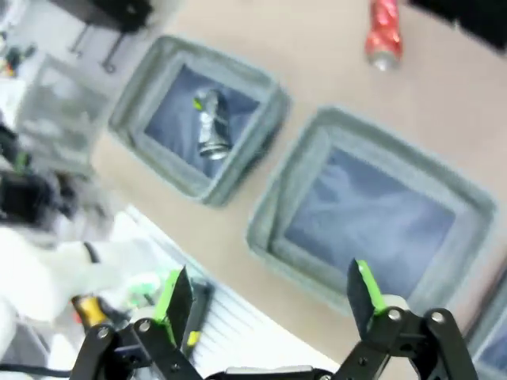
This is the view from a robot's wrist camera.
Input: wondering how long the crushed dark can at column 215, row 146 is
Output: Approx. 0.117 m
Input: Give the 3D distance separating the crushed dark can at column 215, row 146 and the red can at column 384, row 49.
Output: Approx. 0.303 m
